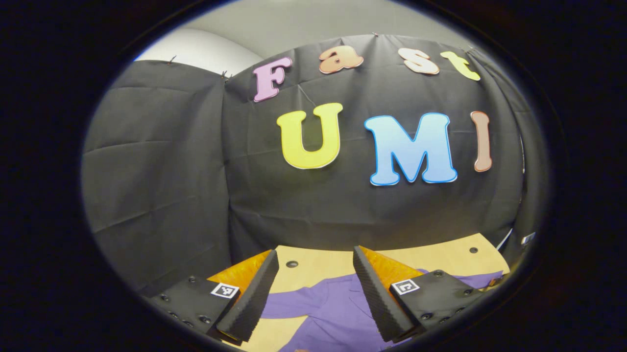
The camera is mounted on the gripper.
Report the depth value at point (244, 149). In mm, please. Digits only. 995
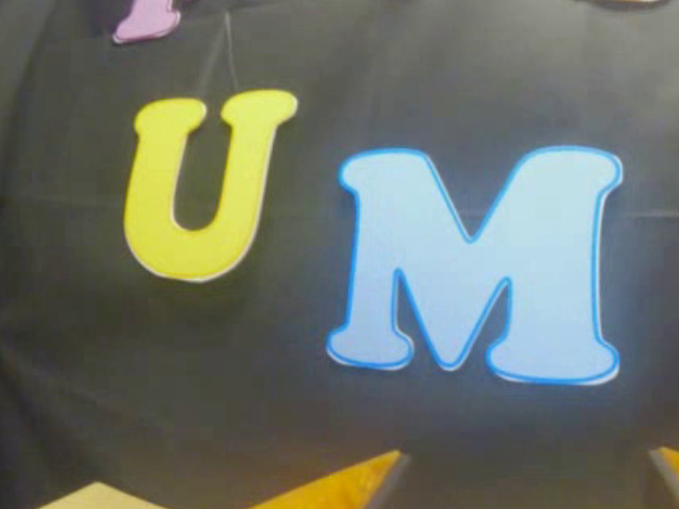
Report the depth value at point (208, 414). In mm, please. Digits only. 716
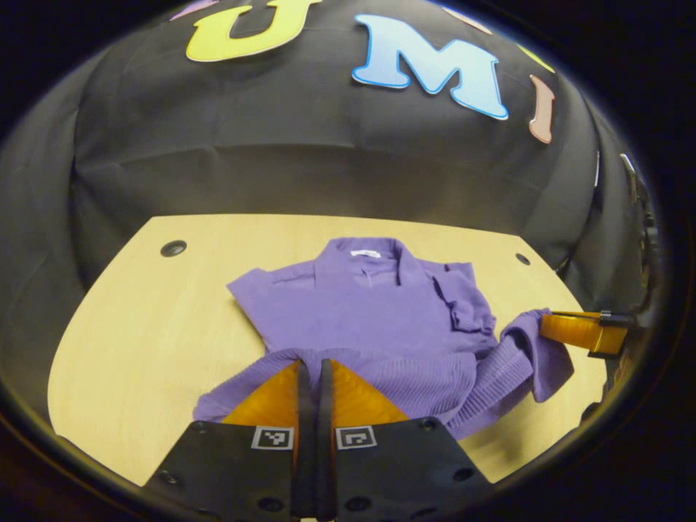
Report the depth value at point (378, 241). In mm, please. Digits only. 442
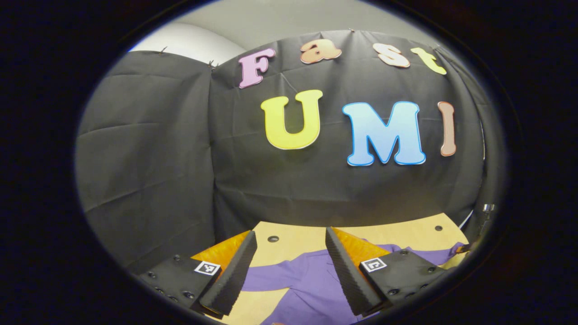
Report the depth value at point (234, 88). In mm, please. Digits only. 969
